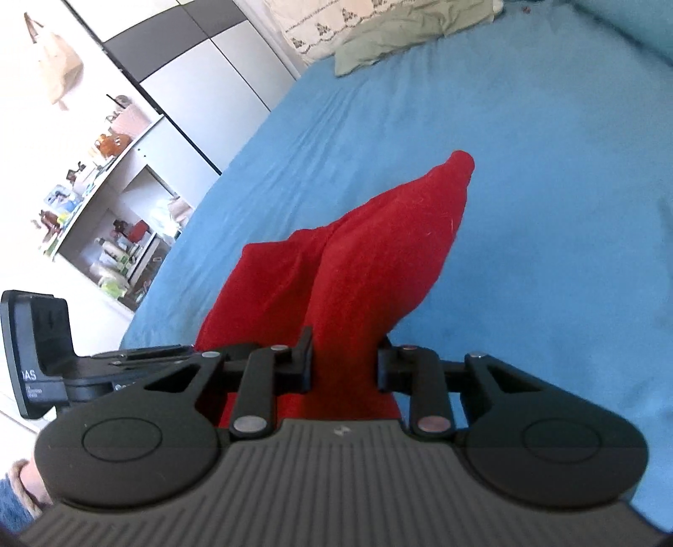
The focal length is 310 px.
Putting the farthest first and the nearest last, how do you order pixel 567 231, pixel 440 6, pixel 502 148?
pixel 440 6, pixel 502 148, pixel 567 231

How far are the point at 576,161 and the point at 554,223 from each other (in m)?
0.106

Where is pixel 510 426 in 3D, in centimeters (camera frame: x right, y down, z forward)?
(3.6, 3.4, 5.3)

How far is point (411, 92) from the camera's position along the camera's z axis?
63.3cm

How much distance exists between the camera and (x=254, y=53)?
1.283 m

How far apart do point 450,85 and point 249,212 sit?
20.59 inches

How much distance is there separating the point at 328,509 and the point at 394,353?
0.220 ft

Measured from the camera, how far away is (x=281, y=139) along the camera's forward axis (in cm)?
88.0

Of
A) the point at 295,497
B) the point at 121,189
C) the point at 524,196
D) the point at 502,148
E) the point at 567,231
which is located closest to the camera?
the point at 295,497

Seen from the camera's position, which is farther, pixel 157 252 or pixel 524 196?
pixel 157 252

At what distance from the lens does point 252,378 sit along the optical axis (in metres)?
0.078

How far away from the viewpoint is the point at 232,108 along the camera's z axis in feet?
3.796

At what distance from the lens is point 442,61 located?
676mm

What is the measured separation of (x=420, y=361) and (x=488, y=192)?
0.998 ft

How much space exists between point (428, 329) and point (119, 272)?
1240 mm

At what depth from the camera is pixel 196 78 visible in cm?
100.5

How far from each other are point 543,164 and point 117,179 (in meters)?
1.236

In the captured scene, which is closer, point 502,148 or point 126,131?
point 502,148

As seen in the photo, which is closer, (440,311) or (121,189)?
(440,311)

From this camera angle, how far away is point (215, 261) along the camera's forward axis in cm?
60.7

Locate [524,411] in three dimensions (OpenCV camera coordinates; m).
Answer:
(0.041, 0.033, 0.057)

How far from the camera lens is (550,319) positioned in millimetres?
209

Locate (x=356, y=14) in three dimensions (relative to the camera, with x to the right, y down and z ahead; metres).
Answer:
(0.064, -1.105, 1.041)
